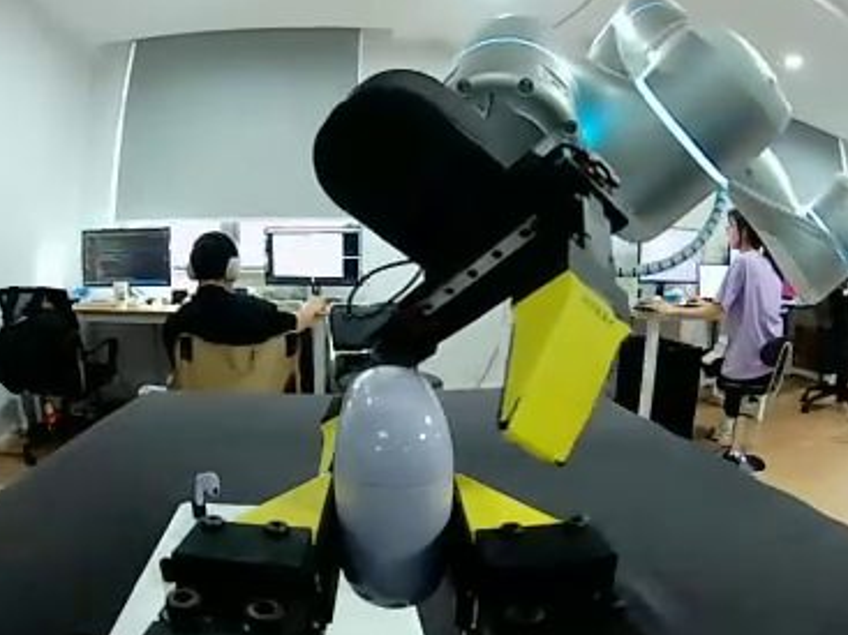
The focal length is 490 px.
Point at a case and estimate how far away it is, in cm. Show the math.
Position in the image: (393, 476)
Edges: (333, 486), (454, 486)
Size in pixels = 454 - 333 = 121 px
True size: about 2.5 cm
Depth = focal length * true size / size in pixels = 490 * 2.5 / 121 = 10.1 cm
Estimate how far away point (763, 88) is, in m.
0.218
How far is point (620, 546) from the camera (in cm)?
27.5
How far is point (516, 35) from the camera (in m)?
0.287
